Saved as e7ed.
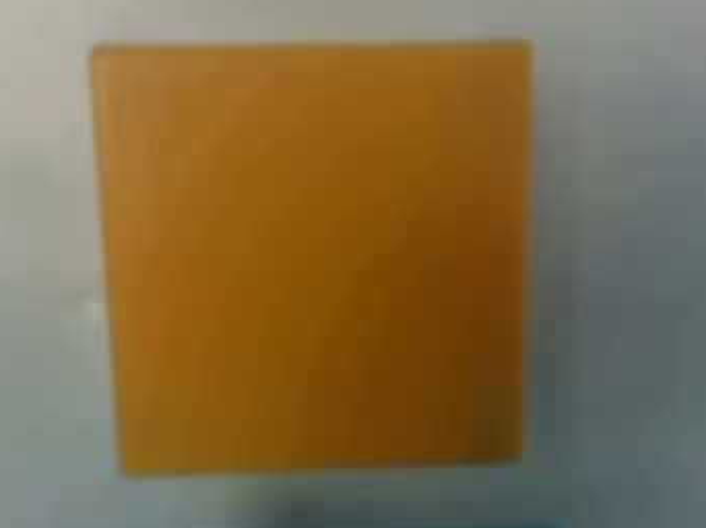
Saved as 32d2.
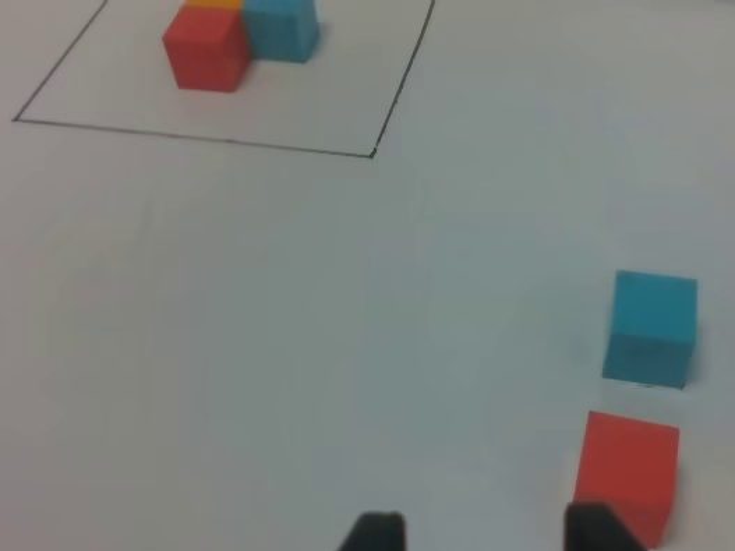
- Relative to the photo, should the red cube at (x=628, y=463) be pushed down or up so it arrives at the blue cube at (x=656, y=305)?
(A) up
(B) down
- A
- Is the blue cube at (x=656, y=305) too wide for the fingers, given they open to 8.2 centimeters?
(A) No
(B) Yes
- A
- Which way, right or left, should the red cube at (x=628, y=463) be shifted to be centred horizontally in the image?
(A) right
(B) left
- B
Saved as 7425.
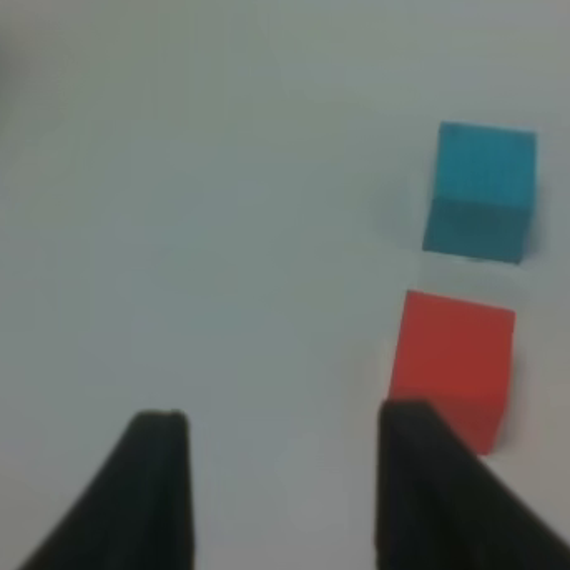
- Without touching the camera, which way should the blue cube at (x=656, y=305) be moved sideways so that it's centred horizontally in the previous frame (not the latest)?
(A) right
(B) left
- B
